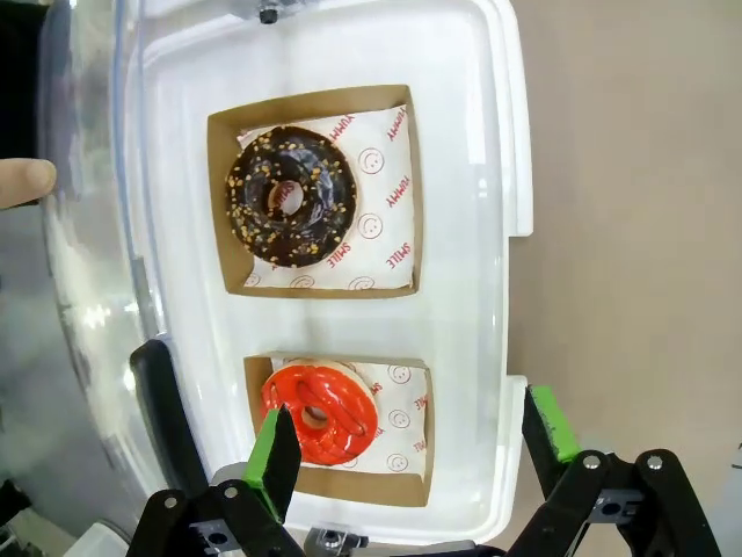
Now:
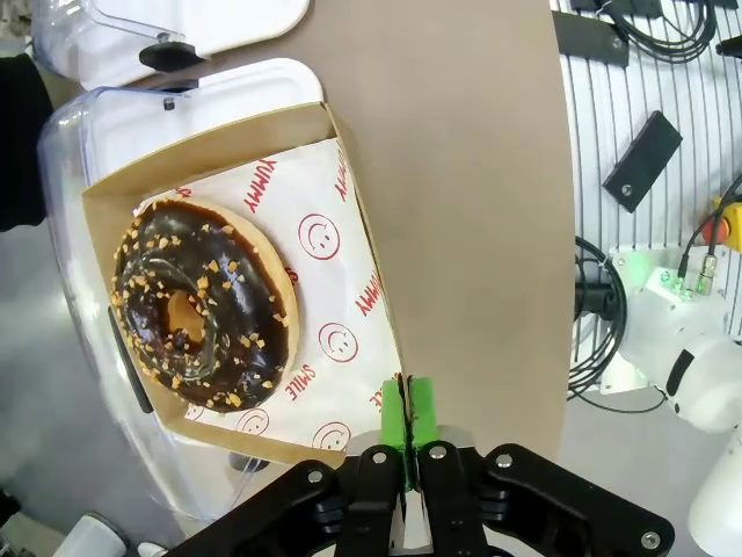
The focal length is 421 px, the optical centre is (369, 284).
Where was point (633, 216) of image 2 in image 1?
out of view
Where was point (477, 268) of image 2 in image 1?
[686, 303]
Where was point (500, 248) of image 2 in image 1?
[713, 278]
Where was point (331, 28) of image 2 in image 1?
out of view
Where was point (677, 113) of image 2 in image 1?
out of view
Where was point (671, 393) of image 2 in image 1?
out of view
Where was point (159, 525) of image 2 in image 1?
hidden
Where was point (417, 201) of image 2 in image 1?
[630, 202]
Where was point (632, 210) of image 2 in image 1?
out of view
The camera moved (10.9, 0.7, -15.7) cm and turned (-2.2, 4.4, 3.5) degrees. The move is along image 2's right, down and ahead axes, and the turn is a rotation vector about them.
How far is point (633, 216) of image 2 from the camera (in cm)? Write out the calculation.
Same point in image 1: out of view, so can't triangulate
Depth by eye ≈ 52.4 cm
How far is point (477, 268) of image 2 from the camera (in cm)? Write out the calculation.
Same point in image 1: (686, 303)
Lens distortion: too large to triangulate
Depth by eye ≈ 43.2 cm
